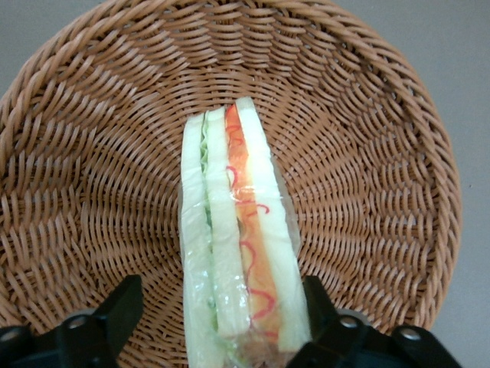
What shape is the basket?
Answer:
The basket is round.
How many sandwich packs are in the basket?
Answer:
There is one sandwich pack in the basket.
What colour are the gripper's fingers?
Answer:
Black.
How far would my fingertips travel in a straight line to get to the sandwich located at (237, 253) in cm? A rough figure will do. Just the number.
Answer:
4
